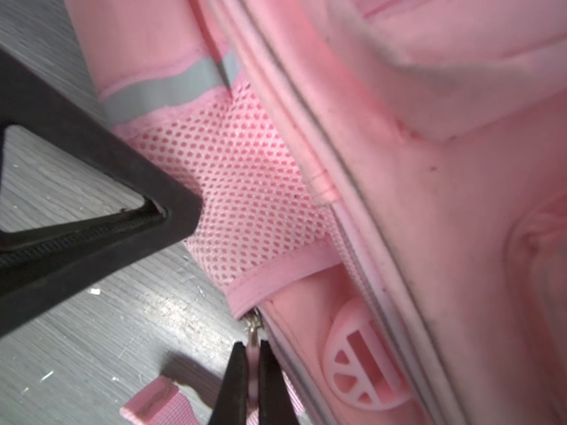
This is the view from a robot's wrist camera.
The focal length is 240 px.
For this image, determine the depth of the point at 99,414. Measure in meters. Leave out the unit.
0.123
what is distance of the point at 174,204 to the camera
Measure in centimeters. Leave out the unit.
7.5
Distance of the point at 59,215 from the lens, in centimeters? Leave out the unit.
12.0
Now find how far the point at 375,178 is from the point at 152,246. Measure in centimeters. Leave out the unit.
6.8
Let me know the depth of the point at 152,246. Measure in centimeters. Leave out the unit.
7.3
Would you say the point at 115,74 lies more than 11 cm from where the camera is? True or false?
False.
